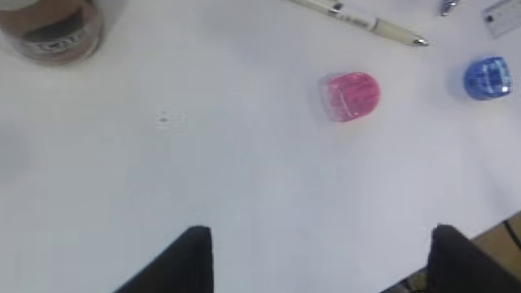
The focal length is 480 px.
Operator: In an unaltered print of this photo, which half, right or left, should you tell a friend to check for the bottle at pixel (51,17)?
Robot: Left
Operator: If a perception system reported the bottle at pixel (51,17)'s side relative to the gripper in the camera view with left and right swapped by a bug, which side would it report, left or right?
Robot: Right
